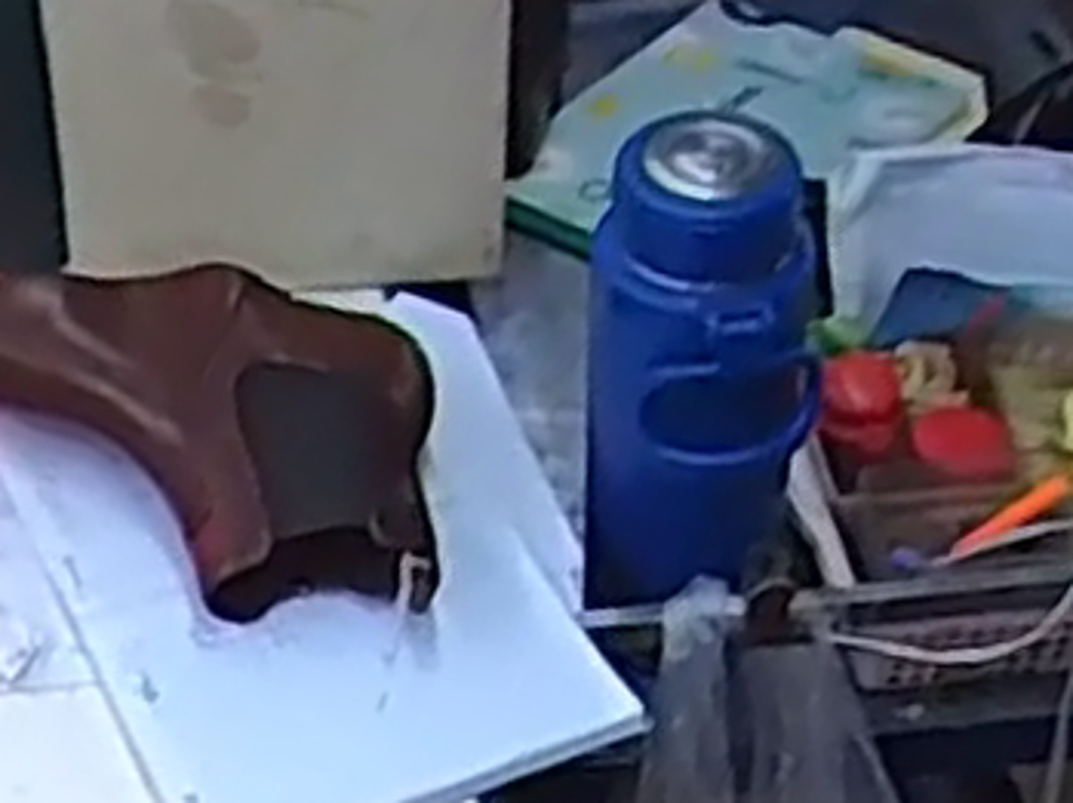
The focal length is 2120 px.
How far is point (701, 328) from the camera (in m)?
0.927
